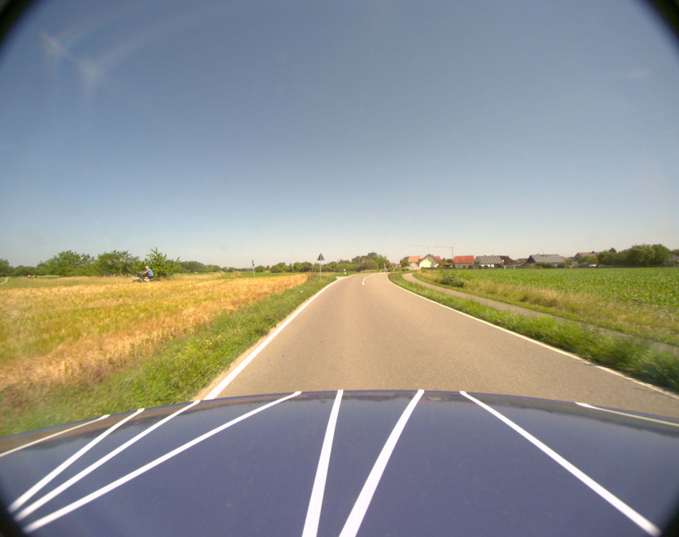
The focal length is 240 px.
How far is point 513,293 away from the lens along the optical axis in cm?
1297

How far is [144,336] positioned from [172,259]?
33.9m

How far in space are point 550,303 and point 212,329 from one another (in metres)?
13.4

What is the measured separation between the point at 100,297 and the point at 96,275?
152ft

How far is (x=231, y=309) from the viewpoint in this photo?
322 inches

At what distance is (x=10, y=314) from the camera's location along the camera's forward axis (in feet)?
30.1

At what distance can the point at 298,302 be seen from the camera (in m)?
10.2

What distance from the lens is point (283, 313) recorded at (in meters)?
7.75

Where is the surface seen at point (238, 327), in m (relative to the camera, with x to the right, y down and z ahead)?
(-2.55, 1.39, 5.93)

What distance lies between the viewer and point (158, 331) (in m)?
5.60

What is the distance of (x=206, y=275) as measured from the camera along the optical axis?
2880 cm

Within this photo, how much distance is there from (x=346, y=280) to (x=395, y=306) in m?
16.0

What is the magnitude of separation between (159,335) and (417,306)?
29.0 ft

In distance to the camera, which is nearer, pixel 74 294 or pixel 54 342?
pixel 54 342

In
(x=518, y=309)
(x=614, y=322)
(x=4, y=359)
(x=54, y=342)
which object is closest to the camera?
(x=4, y=359)

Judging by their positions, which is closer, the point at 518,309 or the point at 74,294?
the point at 518,309

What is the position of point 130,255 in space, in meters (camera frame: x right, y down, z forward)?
(-35.36, -2.66, 40.14)

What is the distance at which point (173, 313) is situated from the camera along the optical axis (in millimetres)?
8265

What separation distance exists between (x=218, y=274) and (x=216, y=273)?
69 cm

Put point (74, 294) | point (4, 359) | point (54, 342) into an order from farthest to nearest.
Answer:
point (74, 294) > point (54, 342) > point (4, 359)

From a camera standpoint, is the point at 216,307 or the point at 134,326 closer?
the point at 134,326

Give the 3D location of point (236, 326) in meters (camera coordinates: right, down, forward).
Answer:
(-2.43, 1.30, 5.56)

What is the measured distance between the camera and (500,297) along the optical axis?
1361 centimetres
